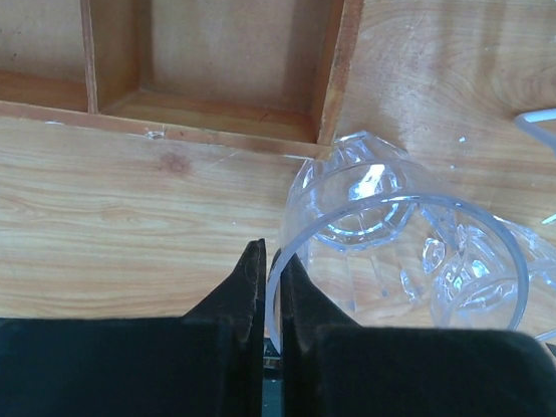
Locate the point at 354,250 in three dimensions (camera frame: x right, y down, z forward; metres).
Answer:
(0.043, 0.023, 0.219)

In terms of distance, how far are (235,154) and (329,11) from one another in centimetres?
7.8

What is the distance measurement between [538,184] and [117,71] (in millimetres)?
206

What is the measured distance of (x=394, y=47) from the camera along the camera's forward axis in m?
0.17

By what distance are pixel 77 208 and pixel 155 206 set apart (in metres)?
0.04

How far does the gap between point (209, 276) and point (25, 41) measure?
148 mm

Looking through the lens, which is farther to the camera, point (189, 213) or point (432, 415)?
point (189, 213)

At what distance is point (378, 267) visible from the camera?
22.5 centimetres

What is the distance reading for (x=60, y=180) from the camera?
20.5cm

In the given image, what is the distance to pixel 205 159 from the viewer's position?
198 millimetres

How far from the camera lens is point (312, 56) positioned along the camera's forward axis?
17.1 cm

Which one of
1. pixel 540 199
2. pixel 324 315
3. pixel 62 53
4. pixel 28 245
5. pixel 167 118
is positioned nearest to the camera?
pixel 324 315

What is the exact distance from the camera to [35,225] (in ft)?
0.72

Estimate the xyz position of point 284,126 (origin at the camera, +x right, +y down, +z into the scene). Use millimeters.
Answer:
(3, -33, 159)

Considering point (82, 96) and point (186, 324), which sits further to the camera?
point (82, 96)

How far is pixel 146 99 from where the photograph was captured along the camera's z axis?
0.17 meters

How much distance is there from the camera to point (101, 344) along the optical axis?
33 millimetres

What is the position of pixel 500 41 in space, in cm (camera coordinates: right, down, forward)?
(9.7, -7.3, 16.9)

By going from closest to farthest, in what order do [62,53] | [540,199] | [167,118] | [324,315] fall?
[324,315]
[167,118]
[62,53]
[540,199]

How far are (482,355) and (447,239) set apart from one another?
0.20 m

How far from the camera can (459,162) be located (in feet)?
0.64

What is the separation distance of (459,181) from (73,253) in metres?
0.22
